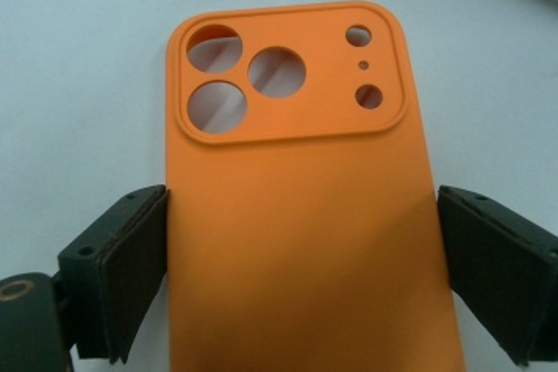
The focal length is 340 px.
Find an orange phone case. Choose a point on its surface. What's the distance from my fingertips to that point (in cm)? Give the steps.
Where the fingertips would meet: pixel (293, 207), depth ≈ 11.4 cm
Orange phone case: pixel (308, 274), depth ≈ 8.2 cm
Forward = object depth - fingertip depth = 8.2 - 11.4 = -3.2 cm
Right of the fingertips ≈ 0.1 cm
Down from the fingertips ≈ 1.4 cm
Straight-line distance = √(forward² + right² + down²) = √((-3.2)² + 0.1² + 1.4²) = 3.5 cm
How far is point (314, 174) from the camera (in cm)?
8.5
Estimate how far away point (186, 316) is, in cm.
8.1
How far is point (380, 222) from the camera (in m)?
0.084
